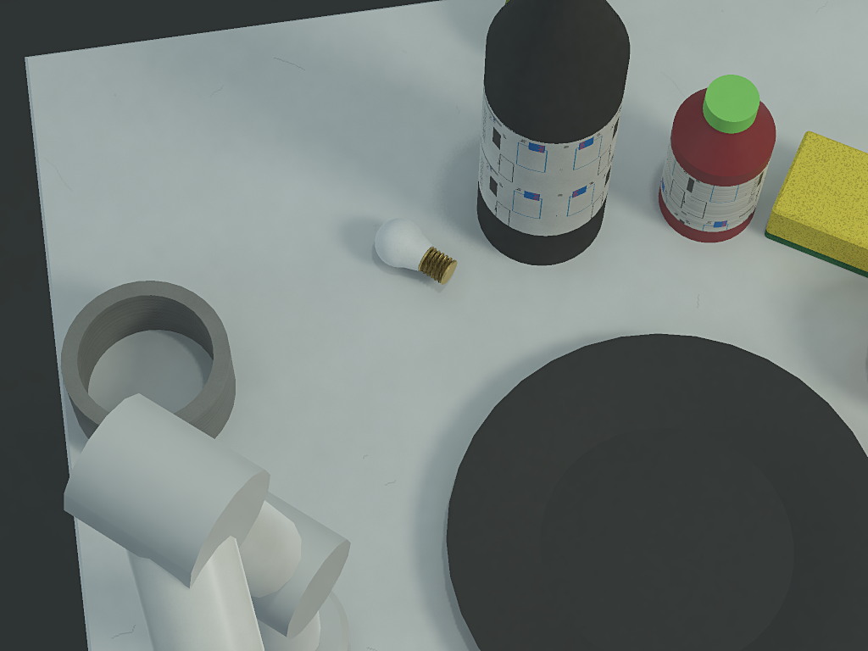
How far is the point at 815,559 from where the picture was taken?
4.235ft

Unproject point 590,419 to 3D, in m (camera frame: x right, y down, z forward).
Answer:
(0.089, 0.053, 1.323)

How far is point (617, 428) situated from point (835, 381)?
132 millimetres

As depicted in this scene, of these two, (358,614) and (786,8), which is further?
(786,8)

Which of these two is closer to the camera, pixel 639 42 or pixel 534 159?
pixel 534 159

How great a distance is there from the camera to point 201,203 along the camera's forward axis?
4.551ft

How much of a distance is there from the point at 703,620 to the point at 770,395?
137 millimetres

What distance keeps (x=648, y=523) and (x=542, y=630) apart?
88 millimetres

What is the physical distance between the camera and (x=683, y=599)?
128.5 cm

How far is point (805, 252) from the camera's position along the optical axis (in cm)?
137.5

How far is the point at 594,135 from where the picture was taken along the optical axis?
1.240 m

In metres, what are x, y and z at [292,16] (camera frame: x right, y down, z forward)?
(-0.149, -0.326, 2.448)

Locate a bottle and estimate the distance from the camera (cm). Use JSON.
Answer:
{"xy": [716, 160], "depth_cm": 129.8}

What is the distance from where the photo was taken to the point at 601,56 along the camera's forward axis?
1.189 meters

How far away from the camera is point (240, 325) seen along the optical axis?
4.445 ft

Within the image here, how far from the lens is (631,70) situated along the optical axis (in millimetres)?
1427

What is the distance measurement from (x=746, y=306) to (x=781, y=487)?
11.6 cm

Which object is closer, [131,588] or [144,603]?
[144,603]
